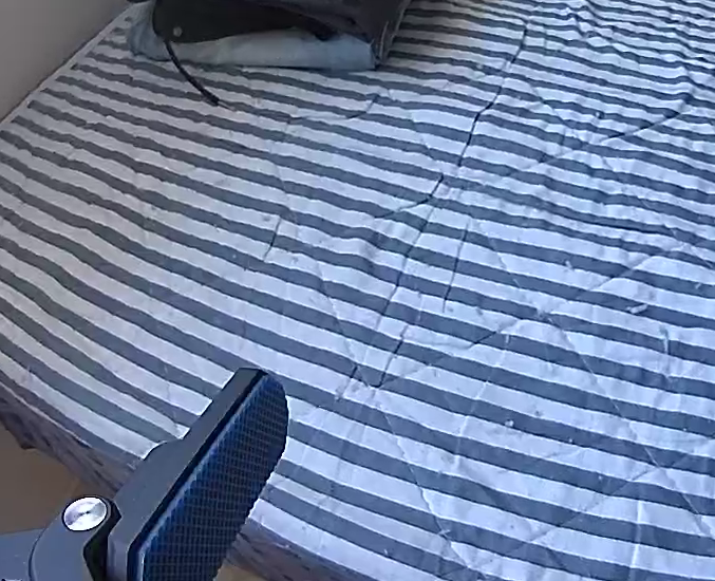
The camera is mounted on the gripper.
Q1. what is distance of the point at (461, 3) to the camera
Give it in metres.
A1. I'd say 0.545 m.

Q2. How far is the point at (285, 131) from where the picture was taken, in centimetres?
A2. Around 46.2 cm.

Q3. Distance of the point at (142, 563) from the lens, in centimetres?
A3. About 8.1 cm from the camera.

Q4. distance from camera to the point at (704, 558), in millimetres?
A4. Approximately 244 mm.

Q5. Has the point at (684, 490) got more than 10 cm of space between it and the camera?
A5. Yes

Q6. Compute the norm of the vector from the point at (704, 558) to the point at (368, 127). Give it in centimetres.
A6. About 34.4 cm, straight-line.

